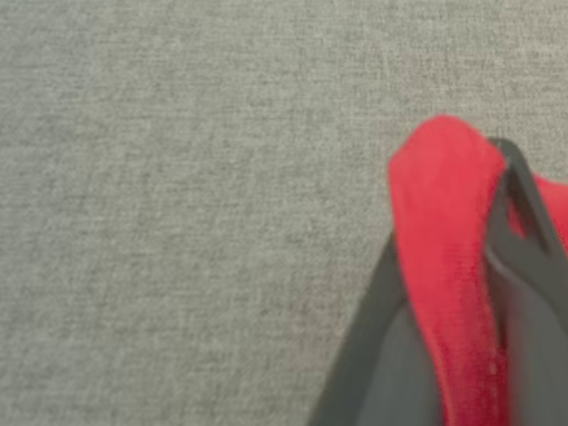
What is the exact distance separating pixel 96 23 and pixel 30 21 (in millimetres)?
19

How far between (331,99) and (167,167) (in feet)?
0.14

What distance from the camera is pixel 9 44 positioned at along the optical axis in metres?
0.19

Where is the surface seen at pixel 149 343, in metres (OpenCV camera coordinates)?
(-0.024, 0.024, 0.135)

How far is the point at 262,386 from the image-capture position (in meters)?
0.13

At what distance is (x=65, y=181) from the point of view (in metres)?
0.16

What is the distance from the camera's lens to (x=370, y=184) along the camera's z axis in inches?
5.73

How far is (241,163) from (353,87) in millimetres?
35

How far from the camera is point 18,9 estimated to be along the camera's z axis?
202mm

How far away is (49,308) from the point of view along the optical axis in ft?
0.47

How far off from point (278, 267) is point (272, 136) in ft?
0.12

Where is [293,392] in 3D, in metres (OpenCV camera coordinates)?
(0.003, 0.032, 0.124)

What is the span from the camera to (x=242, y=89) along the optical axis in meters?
0.17

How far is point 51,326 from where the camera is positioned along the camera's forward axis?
0.14 meters

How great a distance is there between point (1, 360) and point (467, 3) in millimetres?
142

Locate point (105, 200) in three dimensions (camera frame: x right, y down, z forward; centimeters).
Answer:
(-3.8, -0.4, 15.6)

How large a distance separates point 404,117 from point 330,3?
5.2 centimetres

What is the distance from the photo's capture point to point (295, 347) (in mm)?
129
